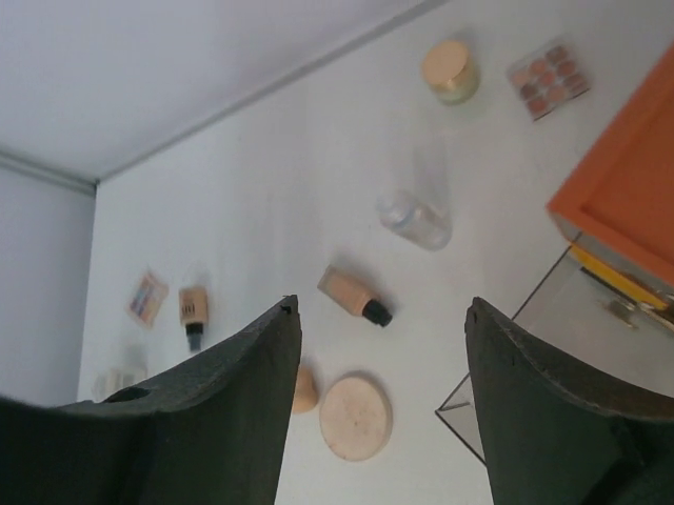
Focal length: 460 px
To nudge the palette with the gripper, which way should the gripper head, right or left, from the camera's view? right
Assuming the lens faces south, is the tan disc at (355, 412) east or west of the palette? east
